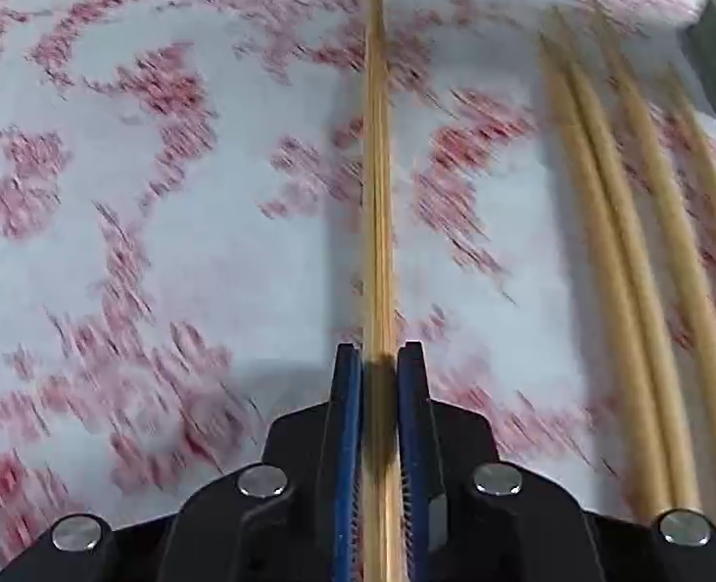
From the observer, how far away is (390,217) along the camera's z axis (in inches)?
6.13

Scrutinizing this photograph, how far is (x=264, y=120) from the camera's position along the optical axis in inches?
6.91

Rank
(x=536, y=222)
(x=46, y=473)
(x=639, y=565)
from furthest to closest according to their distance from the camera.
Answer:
(x=536, y=222)
(x=46, y=473)
(x=639, y=565)

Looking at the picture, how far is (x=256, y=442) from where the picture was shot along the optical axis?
0.421 feet

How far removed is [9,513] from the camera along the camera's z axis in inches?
4.53

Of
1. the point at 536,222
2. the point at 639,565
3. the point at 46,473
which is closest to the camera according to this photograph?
the point at 639,565

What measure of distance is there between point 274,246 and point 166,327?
3.5cm

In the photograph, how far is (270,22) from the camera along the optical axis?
0.20 m

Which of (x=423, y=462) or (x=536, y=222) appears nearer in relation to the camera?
(x=423, y=462)

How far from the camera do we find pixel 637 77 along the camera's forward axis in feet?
0.63

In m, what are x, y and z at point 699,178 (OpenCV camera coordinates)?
(0.109, -0.033, 0.169)

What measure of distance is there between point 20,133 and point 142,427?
0.361 ft

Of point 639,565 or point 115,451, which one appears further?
point 115,451

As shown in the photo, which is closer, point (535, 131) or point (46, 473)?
point (46, 473)

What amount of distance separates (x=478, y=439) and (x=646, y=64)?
171 millimetres

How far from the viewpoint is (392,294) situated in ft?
0.48

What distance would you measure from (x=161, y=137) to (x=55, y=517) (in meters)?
0.11

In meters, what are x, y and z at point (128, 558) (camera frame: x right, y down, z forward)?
(-0.032, 0.038, 0.074)

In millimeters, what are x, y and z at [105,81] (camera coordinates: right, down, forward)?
(-87, -68, 183)

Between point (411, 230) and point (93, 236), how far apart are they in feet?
0.28

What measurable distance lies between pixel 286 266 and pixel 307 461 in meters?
0.07

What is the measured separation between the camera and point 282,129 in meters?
0.17

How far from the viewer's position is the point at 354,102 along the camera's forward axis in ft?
0.59
